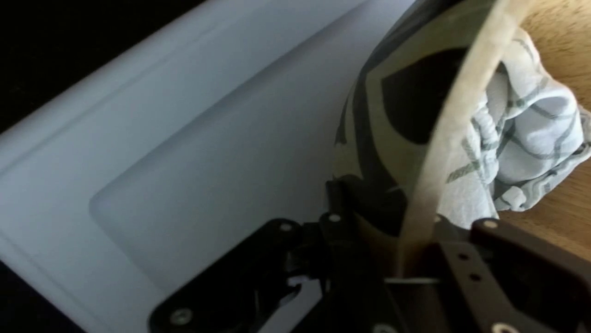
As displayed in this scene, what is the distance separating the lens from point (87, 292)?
0.245 metres

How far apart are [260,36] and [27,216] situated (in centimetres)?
20.4

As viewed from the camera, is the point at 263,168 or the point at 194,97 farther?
the point at 263,168

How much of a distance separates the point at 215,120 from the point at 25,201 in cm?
13.4

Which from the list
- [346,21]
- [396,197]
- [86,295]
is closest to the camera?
[396,197]

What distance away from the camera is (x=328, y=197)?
150mm

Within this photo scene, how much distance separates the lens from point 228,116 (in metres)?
0.264

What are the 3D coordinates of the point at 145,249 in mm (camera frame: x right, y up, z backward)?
(-116, -62, -257)

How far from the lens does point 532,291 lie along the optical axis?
103mm

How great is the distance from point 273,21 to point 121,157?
15.2 centimetres

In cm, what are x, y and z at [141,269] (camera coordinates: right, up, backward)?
(-11.9, -7.7, -25.8)

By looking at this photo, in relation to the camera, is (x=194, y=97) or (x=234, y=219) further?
(x=234, y=219)

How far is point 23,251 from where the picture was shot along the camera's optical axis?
8.89 inches

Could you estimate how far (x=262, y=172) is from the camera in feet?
0.931

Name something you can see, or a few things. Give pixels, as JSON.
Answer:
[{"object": "white checked cloth", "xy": [540, 125]}]

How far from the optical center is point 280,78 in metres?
0.275

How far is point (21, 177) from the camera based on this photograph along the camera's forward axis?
0.716 ft

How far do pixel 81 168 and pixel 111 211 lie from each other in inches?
1.42
